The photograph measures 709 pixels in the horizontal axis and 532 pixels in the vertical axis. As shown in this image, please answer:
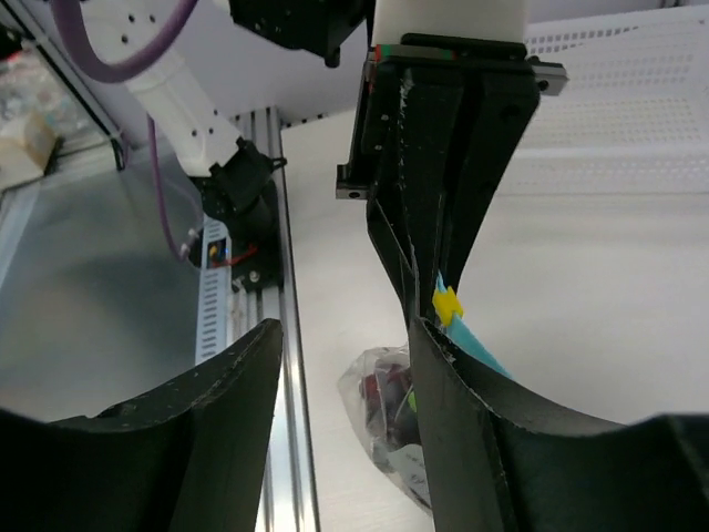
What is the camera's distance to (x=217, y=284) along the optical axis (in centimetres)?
58.8

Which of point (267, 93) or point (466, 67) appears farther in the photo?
point (267, 93)

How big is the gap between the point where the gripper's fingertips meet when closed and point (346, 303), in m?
0.380

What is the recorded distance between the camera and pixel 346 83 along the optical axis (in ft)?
2.614

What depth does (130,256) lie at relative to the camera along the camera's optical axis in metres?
0.660

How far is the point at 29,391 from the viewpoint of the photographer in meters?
0.557

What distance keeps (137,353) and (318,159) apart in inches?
15.13

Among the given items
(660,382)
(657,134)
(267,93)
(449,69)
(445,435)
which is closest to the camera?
(445,435)

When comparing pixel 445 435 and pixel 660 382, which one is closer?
pixel 445 435

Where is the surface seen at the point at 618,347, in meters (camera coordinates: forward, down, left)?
(0.427, 0.077, -0.263)

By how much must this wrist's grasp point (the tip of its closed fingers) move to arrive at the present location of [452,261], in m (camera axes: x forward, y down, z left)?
(0.039, -0.024, -0.046)

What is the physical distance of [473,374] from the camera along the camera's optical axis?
0.099 m

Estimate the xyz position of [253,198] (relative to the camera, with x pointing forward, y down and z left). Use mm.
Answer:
(527, -86, 123)

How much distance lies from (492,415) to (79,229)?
0.818 meters

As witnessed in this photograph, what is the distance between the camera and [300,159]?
0.701m

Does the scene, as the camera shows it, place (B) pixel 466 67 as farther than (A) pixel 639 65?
No

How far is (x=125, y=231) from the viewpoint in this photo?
696mm

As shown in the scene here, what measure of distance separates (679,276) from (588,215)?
116mm

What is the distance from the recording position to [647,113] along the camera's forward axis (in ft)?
1.930

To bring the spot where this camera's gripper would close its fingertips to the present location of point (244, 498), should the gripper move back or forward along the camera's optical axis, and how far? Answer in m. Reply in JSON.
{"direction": "back", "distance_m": 0.049}

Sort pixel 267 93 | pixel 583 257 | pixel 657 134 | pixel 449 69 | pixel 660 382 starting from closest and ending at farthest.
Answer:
pixel 449 69, pixel 660 382, pixel 583 257, pixel 657 134, pixel 267 93

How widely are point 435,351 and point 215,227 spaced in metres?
0.592

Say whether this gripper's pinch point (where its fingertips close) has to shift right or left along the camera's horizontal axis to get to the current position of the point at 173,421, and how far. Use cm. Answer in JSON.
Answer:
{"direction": "left", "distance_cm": 2.4}

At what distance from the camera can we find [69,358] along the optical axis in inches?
22.56

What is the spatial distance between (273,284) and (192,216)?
0.213 m

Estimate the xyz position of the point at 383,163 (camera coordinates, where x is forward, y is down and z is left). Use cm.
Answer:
(19.6, -4.8, -1.3)

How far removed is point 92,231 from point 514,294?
0.662 m
